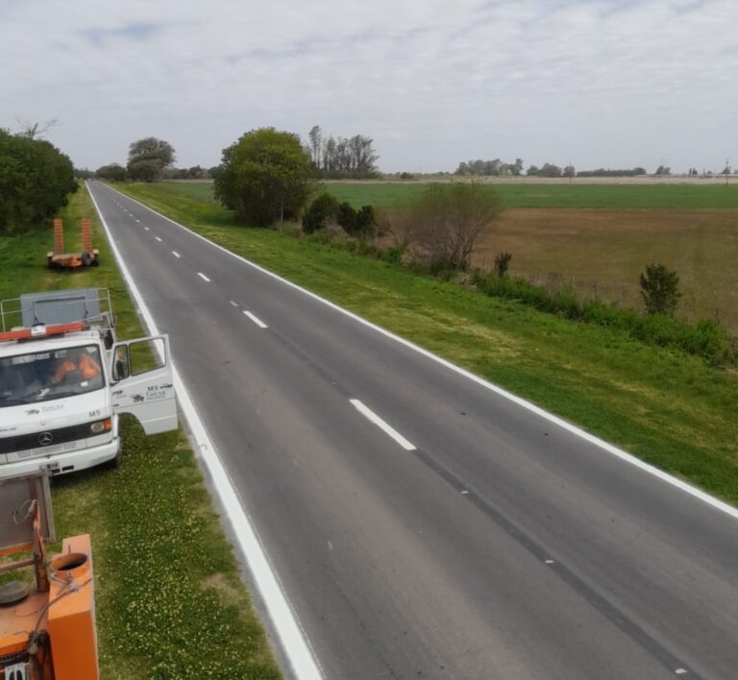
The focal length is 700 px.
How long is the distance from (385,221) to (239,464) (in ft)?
97.5

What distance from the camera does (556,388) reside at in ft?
45.2

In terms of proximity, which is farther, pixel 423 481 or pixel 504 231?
pixel 504 231

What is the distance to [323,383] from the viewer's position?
1386cm

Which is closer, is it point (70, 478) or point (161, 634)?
point (161, 634)

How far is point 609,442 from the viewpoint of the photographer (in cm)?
1104

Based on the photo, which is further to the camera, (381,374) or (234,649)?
(381,374)

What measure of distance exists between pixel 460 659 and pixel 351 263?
1016 inches

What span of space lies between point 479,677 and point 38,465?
6067mm

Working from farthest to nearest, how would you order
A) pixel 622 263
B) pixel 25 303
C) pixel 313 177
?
pixel 313 177 → pixel 622 263 → pixel 25 303

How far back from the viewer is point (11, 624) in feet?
15.0

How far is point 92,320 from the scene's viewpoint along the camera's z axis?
39.5 ft

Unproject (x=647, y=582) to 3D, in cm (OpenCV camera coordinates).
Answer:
(286, 249, 722)

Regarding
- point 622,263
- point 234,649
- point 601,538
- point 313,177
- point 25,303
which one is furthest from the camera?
point 313,177

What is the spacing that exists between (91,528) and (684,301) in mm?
22776

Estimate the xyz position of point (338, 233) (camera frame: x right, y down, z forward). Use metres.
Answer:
(-1.73, -6.08, 40.25)

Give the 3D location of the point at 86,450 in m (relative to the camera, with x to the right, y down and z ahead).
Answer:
(-3.71, 1.45, 9.22)

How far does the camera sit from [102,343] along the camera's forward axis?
10.1 meters

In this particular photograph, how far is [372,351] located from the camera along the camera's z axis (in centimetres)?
1652

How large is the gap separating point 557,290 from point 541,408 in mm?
10044

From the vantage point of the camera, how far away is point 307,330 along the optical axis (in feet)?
60.1

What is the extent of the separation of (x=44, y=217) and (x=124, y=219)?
545 centimetres

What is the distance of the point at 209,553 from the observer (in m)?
7.71
